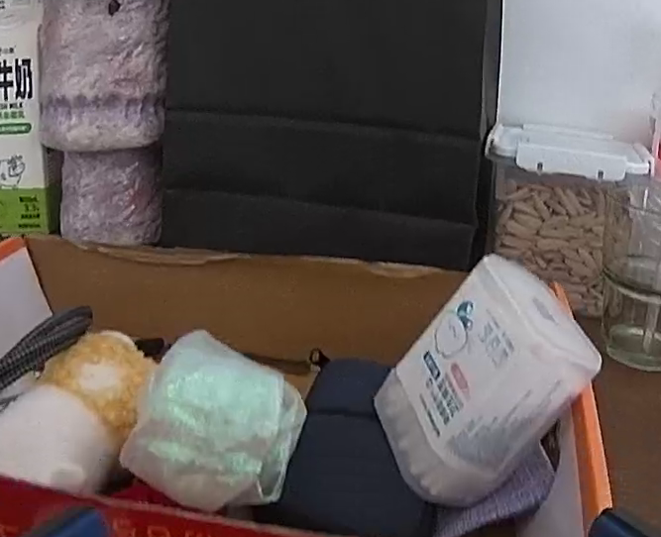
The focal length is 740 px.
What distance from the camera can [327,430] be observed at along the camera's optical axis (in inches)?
12.16

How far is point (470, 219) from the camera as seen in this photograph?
522 millimetres

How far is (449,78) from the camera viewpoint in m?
0.50

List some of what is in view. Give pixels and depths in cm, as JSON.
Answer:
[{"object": "dark blue pouch", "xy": [350, 464], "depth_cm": 28.8}, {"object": "cotton-swab tub", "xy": [489, 386], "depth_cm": 26.3}]

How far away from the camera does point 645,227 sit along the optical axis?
47.3cm

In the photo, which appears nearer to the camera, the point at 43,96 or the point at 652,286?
the point at 652,286

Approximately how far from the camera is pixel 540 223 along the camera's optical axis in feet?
1.69

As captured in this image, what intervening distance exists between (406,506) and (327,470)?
0.04 meters

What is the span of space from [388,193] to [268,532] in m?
0.37

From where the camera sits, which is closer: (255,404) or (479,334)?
(255,404)

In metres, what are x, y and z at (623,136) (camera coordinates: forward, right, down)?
(0.579, 0.244, -0.115)

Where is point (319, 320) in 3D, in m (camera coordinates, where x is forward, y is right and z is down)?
(0.423, -0.006, 0.030)

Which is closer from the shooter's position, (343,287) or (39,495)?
(39,495)

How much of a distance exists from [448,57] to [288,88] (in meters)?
0.12

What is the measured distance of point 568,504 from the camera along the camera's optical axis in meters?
0.23

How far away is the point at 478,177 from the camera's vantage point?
1.689ft

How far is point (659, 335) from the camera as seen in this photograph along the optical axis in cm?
45.2

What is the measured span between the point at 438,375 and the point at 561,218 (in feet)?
0.86
